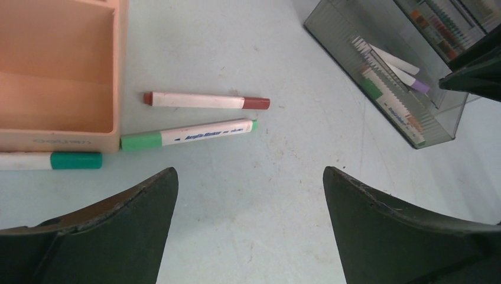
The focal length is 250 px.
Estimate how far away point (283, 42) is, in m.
0.320
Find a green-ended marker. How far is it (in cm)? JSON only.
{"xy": [136, 142], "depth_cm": 20.1}
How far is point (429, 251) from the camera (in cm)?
6.1
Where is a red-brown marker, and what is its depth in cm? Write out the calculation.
Location: (172, 100)
Edges: (143, 98), (269, 104)
Size in the image = √((269 − 143)² + (104 − 98)²) = 126 px
Real size ≈ 12.2 cm
Depth = focal length × real size ÷ size in the image = 250 × 12.2 ÷ 126 = 24.2 cm
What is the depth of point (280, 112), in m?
0.282
